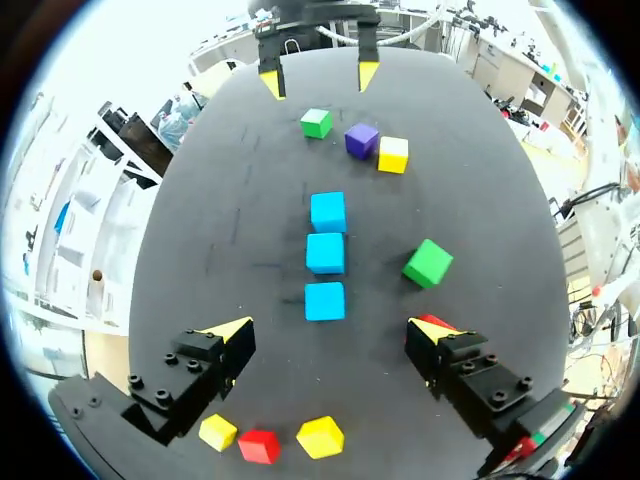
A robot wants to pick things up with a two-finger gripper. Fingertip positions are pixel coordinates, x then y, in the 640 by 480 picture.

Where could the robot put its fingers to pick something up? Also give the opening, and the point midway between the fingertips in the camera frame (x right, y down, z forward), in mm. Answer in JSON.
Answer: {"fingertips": [[296, 136], [339, 123]], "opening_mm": 65, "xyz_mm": [-16, -163, 266]}

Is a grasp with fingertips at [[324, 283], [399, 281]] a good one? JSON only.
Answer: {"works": false, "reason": "finger_hits_object"}

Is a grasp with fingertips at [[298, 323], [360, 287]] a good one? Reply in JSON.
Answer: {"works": true}

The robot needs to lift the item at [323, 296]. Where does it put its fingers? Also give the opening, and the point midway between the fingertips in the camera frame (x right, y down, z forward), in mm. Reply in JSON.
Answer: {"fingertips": [[299, 304], [356, 301]], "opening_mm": 53, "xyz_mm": [-2, 54, 187]}

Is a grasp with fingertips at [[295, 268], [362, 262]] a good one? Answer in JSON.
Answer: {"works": true}

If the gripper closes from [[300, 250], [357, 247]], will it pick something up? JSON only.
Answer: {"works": true}

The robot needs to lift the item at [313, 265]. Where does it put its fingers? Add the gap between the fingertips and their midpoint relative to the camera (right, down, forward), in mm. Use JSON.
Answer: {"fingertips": [[301, 258], [355, 256]], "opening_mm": 52, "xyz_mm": [-2, 13, 202]}

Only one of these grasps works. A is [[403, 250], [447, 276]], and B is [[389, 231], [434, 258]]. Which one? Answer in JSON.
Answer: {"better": "A", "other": "finger_hits_object"}

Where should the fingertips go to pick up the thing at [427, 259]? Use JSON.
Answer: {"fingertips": [[402, 251], [444, 282]]}

